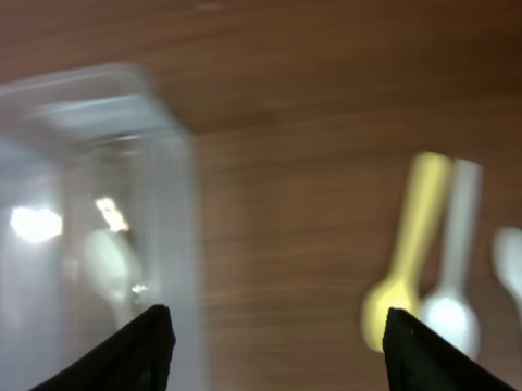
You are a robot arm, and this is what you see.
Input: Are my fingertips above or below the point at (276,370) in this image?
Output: above
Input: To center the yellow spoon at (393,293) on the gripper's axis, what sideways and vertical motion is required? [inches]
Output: 3.5 in to the right and 4.3 in down
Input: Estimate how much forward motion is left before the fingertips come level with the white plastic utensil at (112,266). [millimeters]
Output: 184 mm
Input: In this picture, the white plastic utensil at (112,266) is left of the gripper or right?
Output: left
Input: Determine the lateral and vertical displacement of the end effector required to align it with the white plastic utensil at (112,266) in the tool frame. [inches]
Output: 5.8 in to the left and 4.6 in down
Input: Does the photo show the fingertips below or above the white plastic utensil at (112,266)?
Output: below
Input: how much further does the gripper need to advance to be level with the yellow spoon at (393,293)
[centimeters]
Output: 14.2 cm
